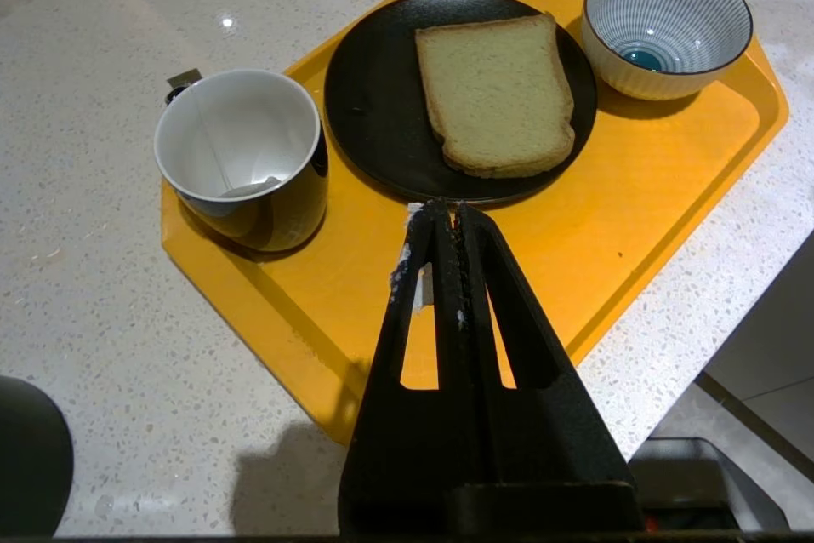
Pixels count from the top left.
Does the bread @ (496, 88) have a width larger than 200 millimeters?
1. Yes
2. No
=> 2
